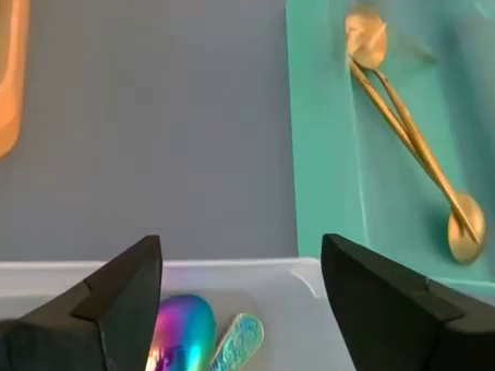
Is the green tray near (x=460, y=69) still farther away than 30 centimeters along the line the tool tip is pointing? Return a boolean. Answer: False
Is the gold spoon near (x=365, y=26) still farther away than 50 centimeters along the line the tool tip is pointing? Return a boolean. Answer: False
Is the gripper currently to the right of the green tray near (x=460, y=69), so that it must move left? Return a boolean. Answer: False
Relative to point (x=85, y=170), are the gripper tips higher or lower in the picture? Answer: Lower
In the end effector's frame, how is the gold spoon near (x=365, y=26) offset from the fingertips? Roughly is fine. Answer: 12 centimeters to the right, 9 centimeters up and 23 centimeters forward
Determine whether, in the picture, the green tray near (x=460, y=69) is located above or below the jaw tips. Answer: Above
